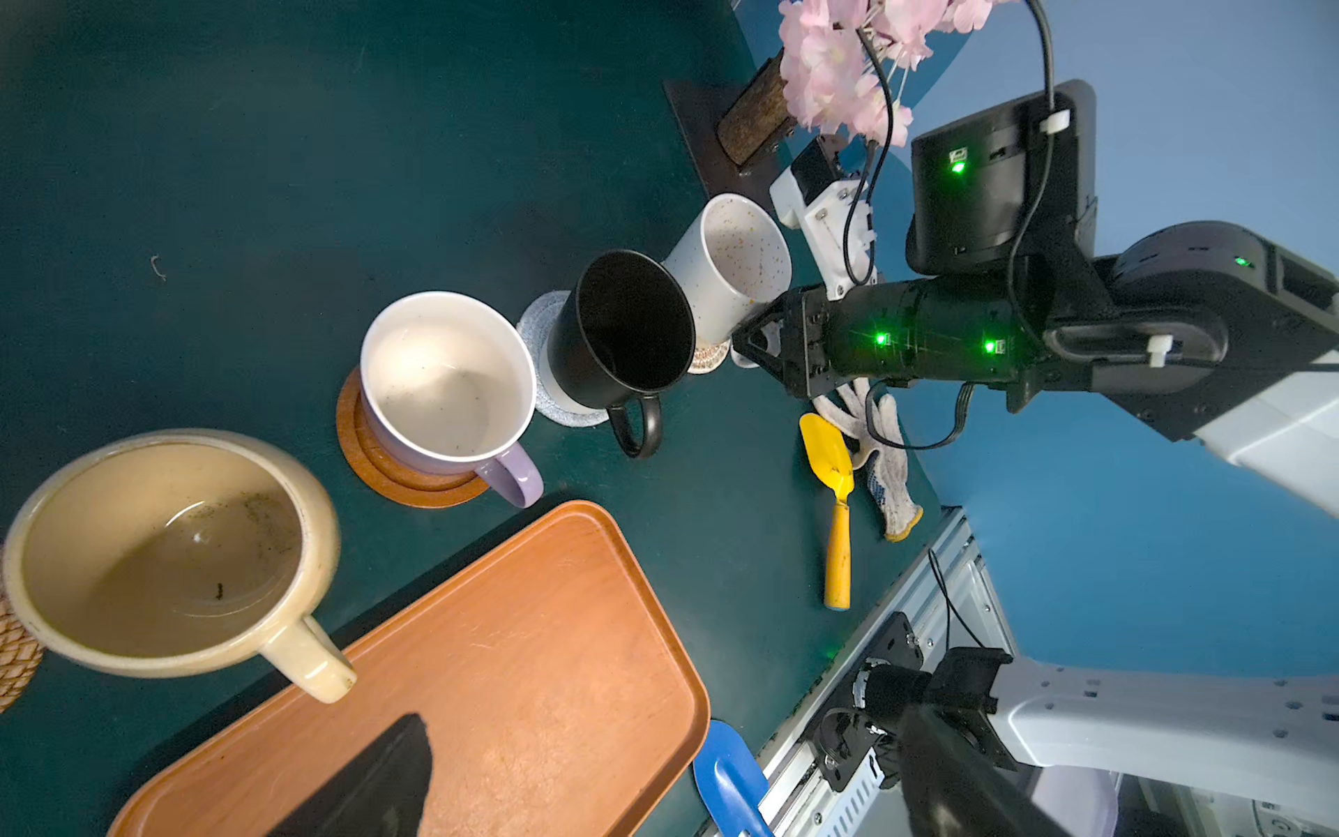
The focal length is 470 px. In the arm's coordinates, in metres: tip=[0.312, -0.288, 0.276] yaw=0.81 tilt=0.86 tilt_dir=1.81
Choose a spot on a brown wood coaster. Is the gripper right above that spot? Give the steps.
Brown wood coaster: at (415, 489)
Spot straight below the gripper: (456, 594)
Gap right in the image: about -0.031 m
Gap up in the image: about 0.063 m
Image right, in the arm's axes = (cos(yaw), sin(yaw)) = (cos(0.81), sin(0.81)) = (0.689, 0.724)
Image up, in the arm's axes = (-sin(yaw), cos(yaw)) = (-0.724, 0.689)
Move = gap right * image right + gap up * image up = -0.031 * (0.689, 0.724) + 0.063 * (-0.724, 0.689) = (-0.067, 0.021) m
Goal = tip + move = (0.312, -0.288) + (-0.067, 0.021) = (0.245, -0.267) m
Distance to move = sqrt((-0.067)^2 + 0.021^2) = 0.070 m
Lined up (within 0.02 m)? 0.070 >= 0.02, so no
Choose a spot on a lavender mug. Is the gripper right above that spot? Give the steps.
Lavender mug: at (448, 367)
Spot straight below the gripper: (456, 594)
Gap right in the image: about -0.021 m
Gap up in the image: about 0.133 m
Image right, in the arm's axes = (cos(yaw), sin(yaw)) = (cos(0.81), sin(0.81)) = (0.689, 0.724)
Image up, in the arm's axes = (-sin(yaw), cos(yaw)) = (-0.724, 0.689)
Move = gap right * image right + gap up * image up = -0.021 * (0.689, 0.724) + 0.133 * (-0.724, 0.689) = (-0.111, 0.076) m
Goal = tip + move = (0.312, -0.288) + (-0.111, 0.076) = (0.201, -0.212) m
Distance to move = sqrt((-0.111)^2 + 0.076^2) = 0.135 m
Lined up (within 0.02 m)? 0.135 >= 0.02, so no
